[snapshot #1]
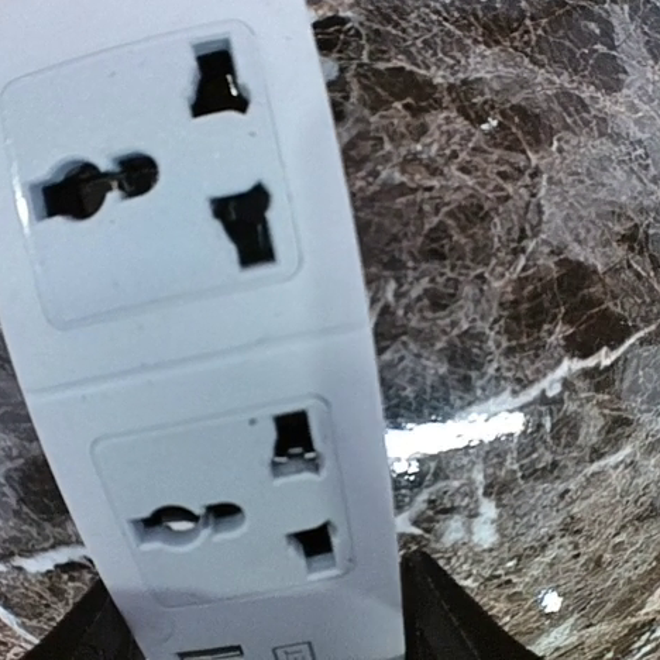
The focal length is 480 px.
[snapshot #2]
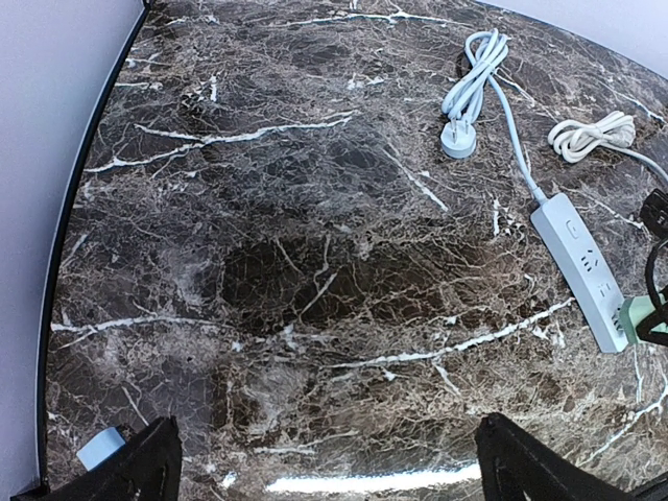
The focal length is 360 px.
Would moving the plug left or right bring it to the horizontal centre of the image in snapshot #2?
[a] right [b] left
[b] left
